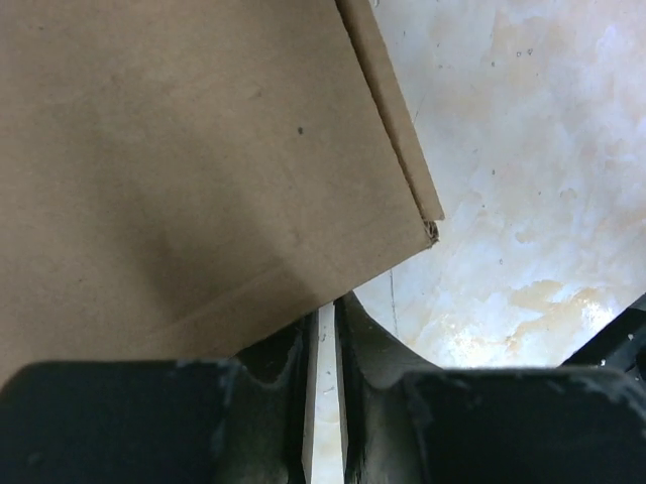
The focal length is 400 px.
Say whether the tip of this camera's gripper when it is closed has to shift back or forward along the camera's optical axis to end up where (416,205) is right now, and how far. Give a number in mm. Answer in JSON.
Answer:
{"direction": "back", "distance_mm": 37}

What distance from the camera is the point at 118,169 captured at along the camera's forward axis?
8.9 centimetres

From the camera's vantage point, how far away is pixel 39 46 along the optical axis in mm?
81

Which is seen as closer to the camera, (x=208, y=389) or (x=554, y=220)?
(x=208, y=389)

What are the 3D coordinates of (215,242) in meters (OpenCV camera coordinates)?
(-0.027, 0.000, 0.096)

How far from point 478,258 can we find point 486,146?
49 mm

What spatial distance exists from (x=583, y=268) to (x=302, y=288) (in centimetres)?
16.0

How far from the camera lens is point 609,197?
18.8 centimetres

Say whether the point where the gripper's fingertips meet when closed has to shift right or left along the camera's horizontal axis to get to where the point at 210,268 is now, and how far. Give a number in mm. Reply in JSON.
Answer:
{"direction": "left", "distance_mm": 30}

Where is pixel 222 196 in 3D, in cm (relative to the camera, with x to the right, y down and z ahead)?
(-2.5, -1.1, 9.5)

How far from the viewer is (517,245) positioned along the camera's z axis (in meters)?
0.179

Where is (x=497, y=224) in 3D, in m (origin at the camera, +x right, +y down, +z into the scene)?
(0.075, -0.008, 0.174)

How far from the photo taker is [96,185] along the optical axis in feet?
0.289

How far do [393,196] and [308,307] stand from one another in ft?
0.124

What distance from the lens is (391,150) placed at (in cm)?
10.6

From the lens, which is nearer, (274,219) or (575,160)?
(274,219)

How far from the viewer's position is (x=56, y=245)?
3.48 inches

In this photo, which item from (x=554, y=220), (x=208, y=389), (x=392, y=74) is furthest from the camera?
(x=554, y=220)

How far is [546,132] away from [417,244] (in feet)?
0.348

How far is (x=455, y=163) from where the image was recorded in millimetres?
164

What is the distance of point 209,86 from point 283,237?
3.9 cm

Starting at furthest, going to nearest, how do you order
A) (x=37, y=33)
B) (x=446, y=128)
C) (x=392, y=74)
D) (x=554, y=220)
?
(x=554, y=220) > (x=446, y=128) > (x=392, y=74) > (x=37, y=33)

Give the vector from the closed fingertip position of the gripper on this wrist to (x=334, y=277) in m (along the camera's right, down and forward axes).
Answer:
(0.001, -0.010, -0.044)

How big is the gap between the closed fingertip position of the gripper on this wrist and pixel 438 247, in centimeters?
5.3

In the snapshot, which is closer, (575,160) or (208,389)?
(208,389)

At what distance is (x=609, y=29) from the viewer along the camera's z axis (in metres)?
0.172
